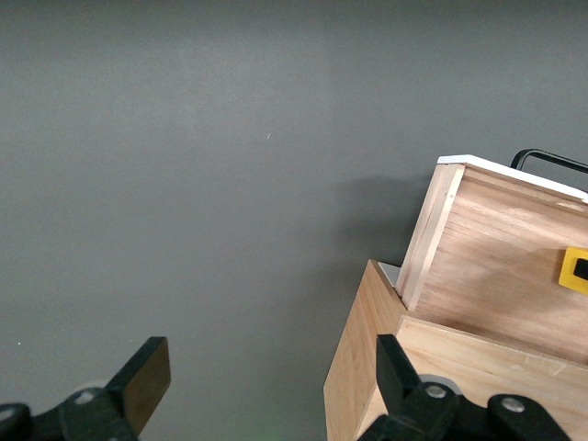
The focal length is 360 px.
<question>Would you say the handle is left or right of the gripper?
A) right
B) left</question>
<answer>A)</answer>
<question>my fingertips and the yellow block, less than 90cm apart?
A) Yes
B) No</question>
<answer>A)</answer>
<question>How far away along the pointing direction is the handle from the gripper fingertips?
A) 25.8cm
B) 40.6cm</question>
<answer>A)</answer>
